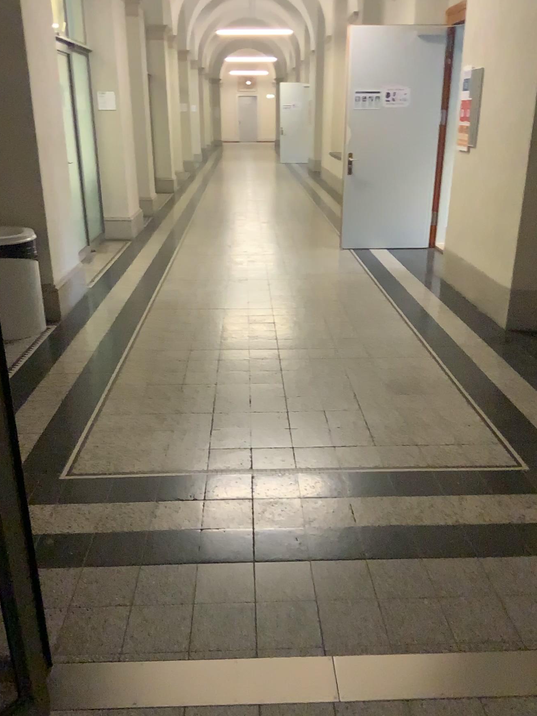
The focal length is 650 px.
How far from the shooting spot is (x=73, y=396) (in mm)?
3647

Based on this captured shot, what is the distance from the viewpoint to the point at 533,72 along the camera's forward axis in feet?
14.0

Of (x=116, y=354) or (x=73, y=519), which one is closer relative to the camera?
(x=73, y=519)

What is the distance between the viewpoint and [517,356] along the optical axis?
428cm

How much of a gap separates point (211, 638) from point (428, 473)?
1315 mm

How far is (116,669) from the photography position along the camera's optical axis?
6.09 ft

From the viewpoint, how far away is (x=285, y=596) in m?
2.15

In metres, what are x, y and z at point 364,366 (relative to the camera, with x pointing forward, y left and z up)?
(4.08, -0.60, -0.05)

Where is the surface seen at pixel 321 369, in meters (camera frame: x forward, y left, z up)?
(4.04, -0.33, -0.07)

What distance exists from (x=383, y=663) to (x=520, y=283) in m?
3.40

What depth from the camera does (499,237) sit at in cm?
491

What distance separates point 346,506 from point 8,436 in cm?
156

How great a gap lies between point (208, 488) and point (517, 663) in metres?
1.36

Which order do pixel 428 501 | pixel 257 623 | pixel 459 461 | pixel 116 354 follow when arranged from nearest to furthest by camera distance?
pixel 257 623 → pixel 428 501 → pixel 459 461 → pixel 116 354

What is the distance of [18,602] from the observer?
1.58 meters

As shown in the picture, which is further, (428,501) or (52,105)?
(52,105)

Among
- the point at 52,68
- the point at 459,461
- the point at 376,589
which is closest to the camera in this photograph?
the point at 376,589

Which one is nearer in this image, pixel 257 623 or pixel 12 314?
pixel 12 314

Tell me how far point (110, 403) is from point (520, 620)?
234 cm

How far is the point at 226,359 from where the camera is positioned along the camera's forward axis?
4199mm

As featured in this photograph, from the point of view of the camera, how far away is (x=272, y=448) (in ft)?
10.2

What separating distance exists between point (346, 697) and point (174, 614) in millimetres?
594

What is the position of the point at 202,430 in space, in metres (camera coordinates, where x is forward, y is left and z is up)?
(3.27, 0.33, -0.37)
